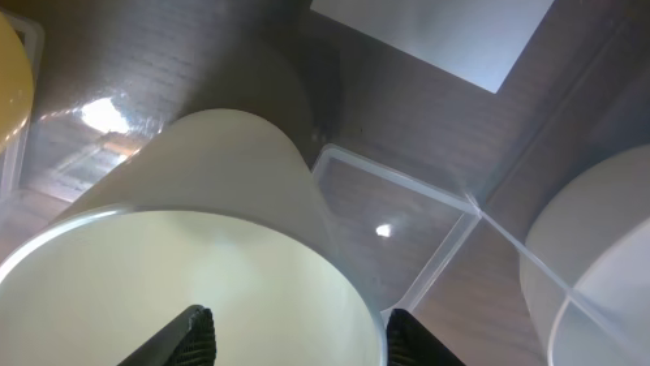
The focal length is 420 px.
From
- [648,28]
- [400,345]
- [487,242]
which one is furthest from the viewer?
[487,242]

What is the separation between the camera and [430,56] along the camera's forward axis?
0.15 metres

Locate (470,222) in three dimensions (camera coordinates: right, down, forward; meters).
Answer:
(0.061, 0.016, 0.181)

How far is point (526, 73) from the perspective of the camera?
153mm

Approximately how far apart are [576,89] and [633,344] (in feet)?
0.42

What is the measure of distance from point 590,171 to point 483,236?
47mm

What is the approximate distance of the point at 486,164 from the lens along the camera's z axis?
16.9 cm

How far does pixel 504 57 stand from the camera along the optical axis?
150 millimetres

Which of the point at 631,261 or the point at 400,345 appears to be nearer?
the point at 400,345

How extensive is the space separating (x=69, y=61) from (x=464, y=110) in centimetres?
13.8

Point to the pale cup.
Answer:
[183, 306]

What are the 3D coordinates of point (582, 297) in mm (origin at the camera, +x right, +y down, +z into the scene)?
(120, 54, 205)

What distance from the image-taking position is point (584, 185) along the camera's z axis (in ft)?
0.56

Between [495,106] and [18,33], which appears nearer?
[18,33]

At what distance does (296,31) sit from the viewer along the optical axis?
0.14 m

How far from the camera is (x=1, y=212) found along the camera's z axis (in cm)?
15.7

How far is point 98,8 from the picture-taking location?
12.8 cm
